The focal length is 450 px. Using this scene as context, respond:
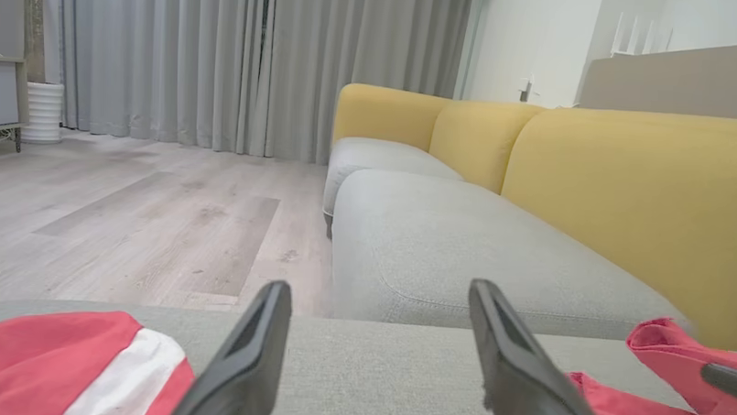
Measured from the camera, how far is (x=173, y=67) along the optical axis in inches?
138.17

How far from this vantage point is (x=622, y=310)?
674mm

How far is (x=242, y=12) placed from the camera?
11.376 ft

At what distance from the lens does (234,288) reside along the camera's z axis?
4.248 ft

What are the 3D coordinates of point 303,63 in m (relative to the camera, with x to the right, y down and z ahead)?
(-0.501, -1.106, 3.616)

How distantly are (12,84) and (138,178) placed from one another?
0.825 m

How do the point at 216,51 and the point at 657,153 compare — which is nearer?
the point at 657,153

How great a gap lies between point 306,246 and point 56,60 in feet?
9.255

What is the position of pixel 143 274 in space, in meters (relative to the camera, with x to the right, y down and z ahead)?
(-0.654, 0.195, 1.289)

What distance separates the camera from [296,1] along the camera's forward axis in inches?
138.10

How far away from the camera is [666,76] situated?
141.1cm

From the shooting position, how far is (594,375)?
0.389 meters

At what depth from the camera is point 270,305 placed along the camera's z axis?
3.66 inches

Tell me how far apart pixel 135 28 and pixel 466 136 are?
104.80 inches

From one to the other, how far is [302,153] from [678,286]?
3.226 metres

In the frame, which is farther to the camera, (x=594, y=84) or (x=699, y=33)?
(x=594, y=84)

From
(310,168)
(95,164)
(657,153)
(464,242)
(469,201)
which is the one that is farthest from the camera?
(310,168)

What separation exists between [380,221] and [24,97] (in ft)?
8.296

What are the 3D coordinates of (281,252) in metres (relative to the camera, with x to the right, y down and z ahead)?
(-0.320, 0.167, 1.647)

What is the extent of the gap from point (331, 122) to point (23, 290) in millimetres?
2852

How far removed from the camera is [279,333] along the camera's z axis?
3.61 inches

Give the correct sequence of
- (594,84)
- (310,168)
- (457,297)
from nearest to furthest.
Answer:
(457,297) → (594,84) → (310,168)

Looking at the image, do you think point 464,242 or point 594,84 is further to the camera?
point 594,84
